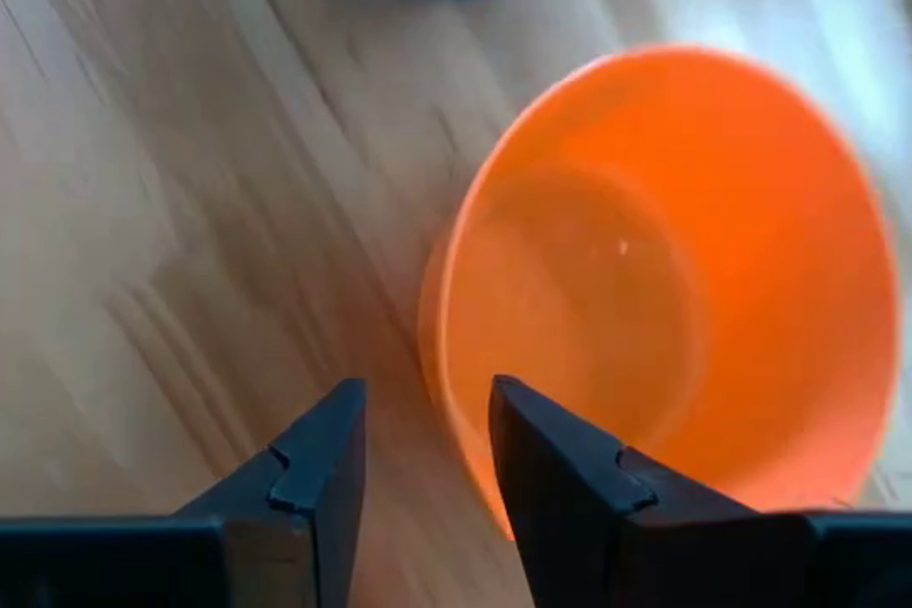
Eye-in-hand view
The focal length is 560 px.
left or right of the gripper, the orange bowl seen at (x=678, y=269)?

right

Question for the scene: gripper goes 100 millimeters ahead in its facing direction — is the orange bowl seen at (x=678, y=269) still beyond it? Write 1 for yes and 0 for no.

0

